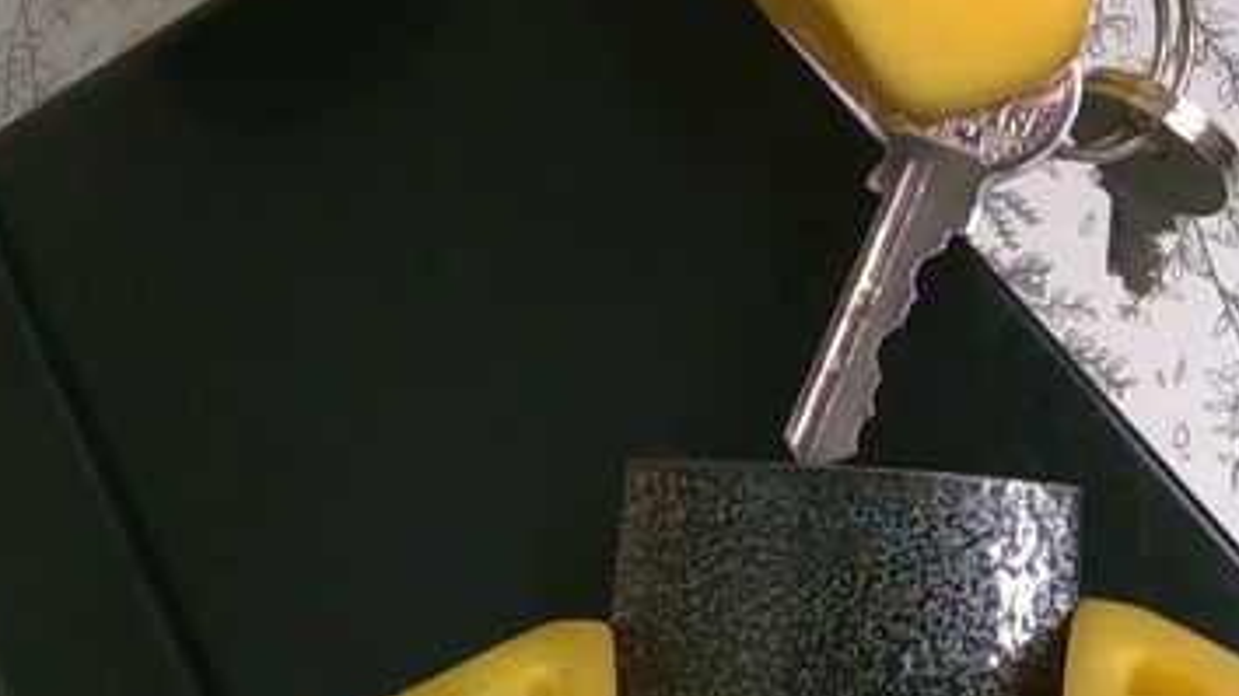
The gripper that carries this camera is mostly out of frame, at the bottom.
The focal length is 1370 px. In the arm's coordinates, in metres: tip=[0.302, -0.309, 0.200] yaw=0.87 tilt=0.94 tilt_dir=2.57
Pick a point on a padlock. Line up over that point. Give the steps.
Padlock: pixel (852, 666)
Where the gripper would land: (836, 693)
Gap right in the image ≈ 0.003 m
Gap up in the image ≈ 0.001 m
Image right, in the arm's axes = (cos(yaw), sin(yaw)) = (cos(0.87), sin(0.87)) = (0.645, 0.764)
Image up, in the arm's axes = (-sin(yaw), cos(yaw)) = (-0.764, 0.645)
Move = gap right × image right + gap up × image up = 0.003 × (0.645, 0.764) + 0.001 × (-0.764, 0.645) = (0.001, 0.003) m
Goal = tip + move = (0.302, -0.309) + (0.001, 0.003) = (0.303, -0.306) m
Length of the move = √(0.001² + 0.003²) = 0.003 m
Lined up before moving (within 0.02 m)? 0.003 < 0.02, so yes
